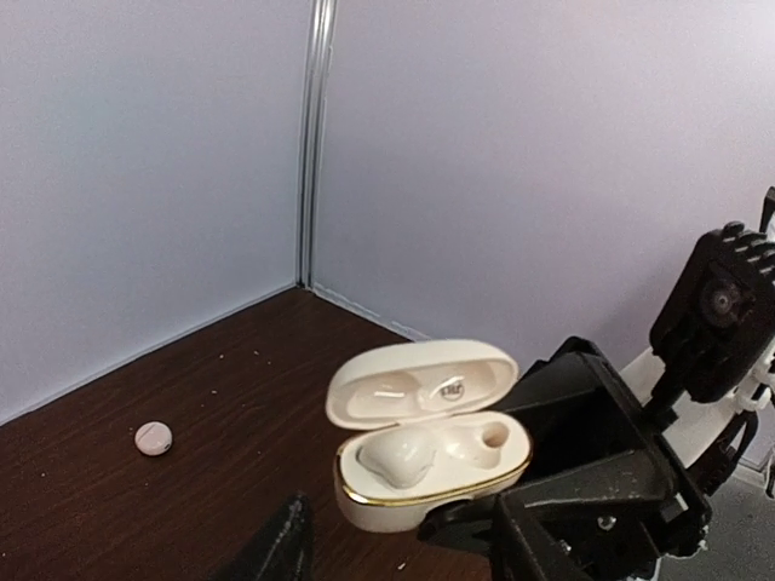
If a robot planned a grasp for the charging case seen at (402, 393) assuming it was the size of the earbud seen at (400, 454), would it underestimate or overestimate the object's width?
Underestimate
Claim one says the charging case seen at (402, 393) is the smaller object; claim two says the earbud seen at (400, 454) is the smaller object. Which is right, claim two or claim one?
Claim two
